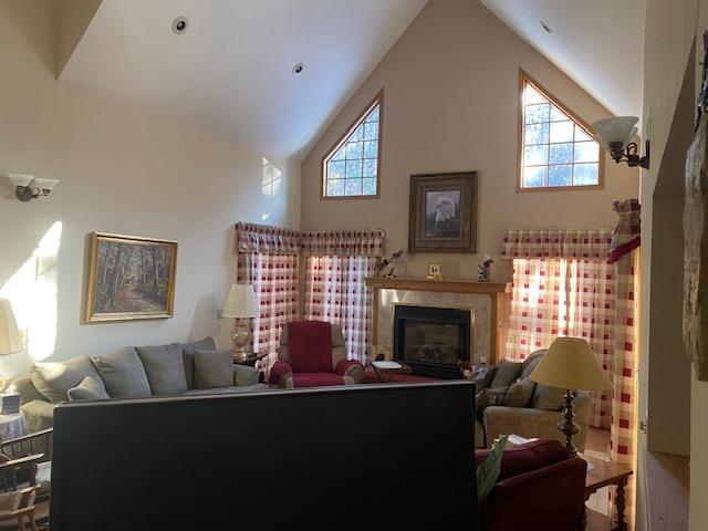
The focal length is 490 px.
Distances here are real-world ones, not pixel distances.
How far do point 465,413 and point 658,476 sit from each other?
1.44 m

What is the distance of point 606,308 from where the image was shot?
584 cm

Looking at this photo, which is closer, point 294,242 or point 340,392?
point 340,392

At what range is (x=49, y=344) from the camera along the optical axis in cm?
447

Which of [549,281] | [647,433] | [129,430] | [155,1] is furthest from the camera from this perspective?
[549,281]

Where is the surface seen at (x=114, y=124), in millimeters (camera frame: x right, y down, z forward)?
(-2461, -1449, 5012)

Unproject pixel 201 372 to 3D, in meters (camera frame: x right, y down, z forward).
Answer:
(-1.64, 1.15, 5.25)

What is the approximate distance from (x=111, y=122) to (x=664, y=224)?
194 inches

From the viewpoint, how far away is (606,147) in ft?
9.14

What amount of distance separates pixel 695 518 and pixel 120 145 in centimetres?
546

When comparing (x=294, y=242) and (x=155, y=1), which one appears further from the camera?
(x=294, y=242)

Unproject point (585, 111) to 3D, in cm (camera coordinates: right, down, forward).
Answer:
(292, -194, 614)

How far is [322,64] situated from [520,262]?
12.0 feet

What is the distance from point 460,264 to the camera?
6820 millimetres

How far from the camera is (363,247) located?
289 inches

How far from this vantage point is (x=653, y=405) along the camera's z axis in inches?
90.7

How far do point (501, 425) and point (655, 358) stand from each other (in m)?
2.40

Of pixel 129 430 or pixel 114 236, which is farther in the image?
pixel 114 236

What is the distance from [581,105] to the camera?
6164mm

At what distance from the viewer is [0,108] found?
13.3 feet

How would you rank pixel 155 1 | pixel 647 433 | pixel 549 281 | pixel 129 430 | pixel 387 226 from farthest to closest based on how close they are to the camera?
pixel 387 226
pixel 549 281
pixel 155 1
pixel 647 433
pixel 129 430

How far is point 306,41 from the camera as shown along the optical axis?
5.82 m

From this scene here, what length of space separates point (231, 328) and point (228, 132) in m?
2.58
